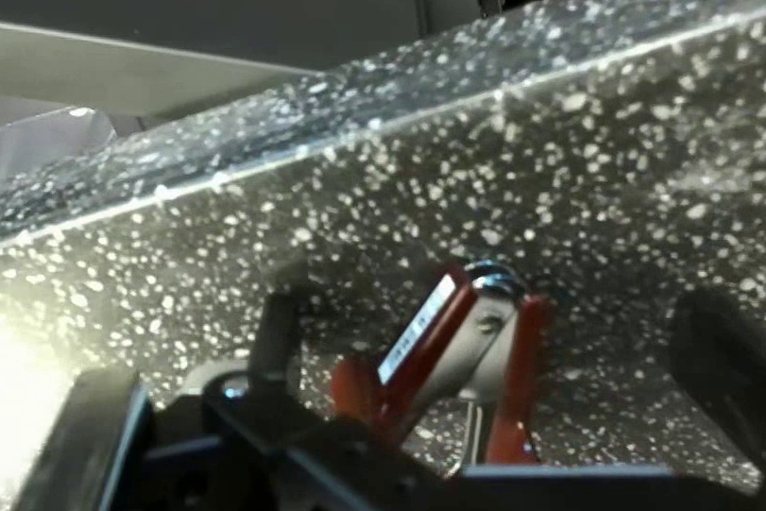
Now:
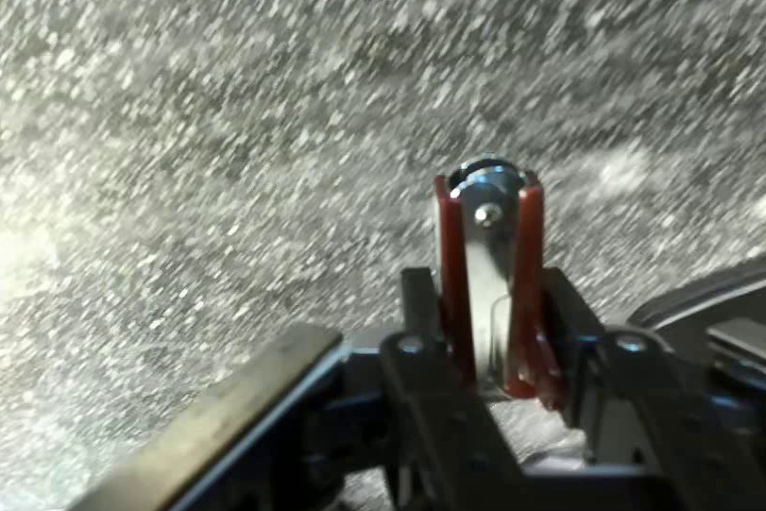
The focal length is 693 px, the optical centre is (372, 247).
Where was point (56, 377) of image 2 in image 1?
out of view
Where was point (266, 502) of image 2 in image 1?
on the gripper
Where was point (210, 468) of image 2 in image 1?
on the gripper
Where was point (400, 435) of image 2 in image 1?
on the gripper
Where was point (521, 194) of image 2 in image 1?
moved
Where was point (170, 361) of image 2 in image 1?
out of view
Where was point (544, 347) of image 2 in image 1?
on the gripper
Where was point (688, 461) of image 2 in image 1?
on the gripper
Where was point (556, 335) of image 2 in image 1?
on the gripper
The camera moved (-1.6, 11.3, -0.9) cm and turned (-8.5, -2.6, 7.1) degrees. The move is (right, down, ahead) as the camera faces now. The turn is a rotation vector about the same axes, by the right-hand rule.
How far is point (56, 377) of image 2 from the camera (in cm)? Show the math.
Same point in image 1: out of view, so can't triangulate
Depth ≈ 36.7 cm
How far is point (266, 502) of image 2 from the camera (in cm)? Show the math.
Same point in image 1: it moves with the camera, so can't triangulate
Depth ≈ 8.7 cm
